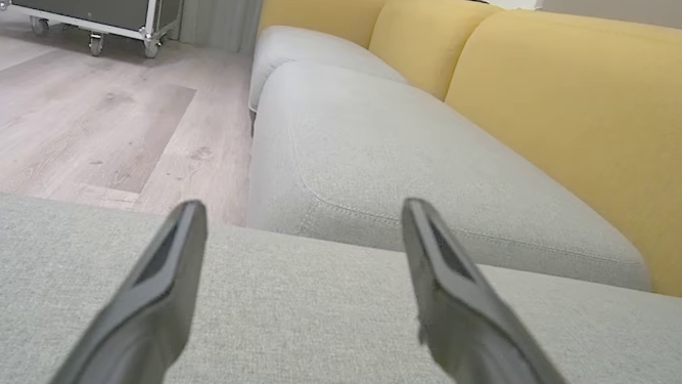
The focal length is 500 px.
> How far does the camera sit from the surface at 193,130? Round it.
It's roughly 1.76 metres from the lens.
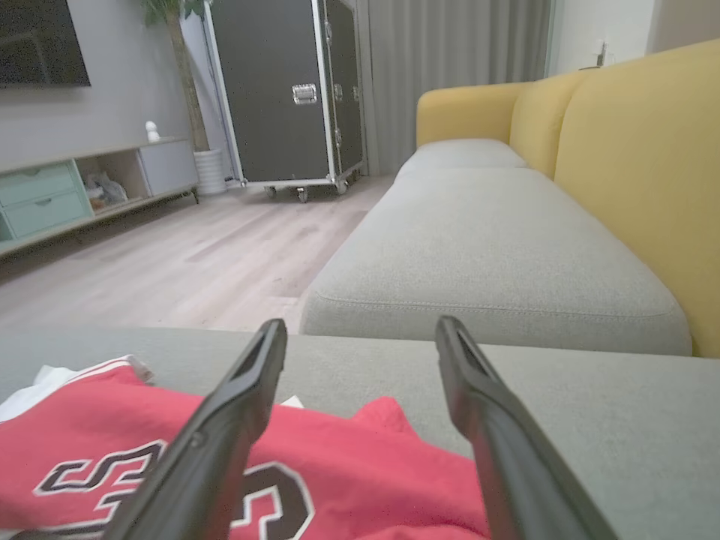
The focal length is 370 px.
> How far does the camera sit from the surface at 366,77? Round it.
It's roughly 3.36 metres from the lens.
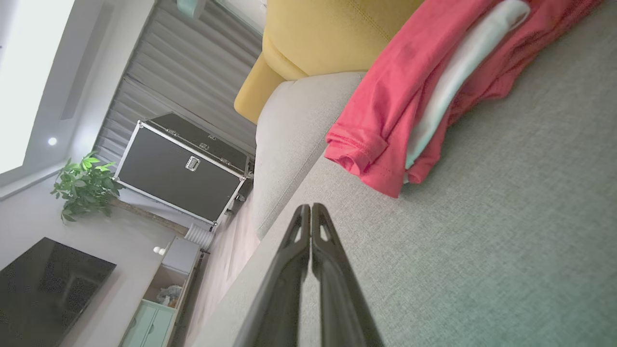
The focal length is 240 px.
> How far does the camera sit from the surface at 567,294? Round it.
It's roughly 0.10 metres from the lens.
